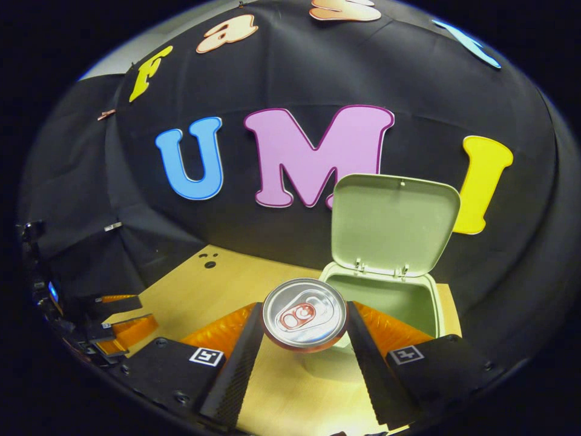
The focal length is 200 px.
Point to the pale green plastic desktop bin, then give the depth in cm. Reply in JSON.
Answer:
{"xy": [382, 297], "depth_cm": 34.3}

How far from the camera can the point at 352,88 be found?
30.3cm

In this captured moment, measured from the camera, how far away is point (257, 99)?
38.3 centimetres

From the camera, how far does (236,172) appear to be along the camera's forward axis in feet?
1.697

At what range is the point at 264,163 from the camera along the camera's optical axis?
0.471m

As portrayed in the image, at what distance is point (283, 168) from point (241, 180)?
0.462 ft

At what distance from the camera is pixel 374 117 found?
1.051 ft

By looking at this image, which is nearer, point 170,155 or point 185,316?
point 185,316

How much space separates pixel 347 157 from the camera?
39.0 centimetres

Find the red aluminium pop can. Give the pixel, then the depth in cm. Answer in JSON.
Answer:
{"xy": [304, 314], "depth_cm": 11.6}

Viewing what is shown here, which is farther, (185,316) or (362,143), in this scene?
(185,316)

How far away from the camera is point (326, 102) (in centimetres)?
34.0

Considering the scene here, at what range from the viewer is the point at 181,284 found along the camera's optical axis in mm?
644

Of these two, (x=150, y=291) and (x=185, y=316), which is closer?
(x=185, y=316)

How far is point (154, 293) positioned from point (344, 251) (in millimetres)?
742

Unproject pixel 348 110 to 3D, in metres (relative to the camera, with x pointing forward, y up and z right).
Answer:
(0.332, 0.254, 0.115)

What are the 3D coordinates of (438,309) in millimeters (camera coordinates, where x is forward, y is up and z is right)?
(181, -143, 202)

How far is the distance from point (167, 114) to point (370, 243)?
728 millimetres

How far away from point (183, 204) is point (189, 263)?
30.3 centimetres
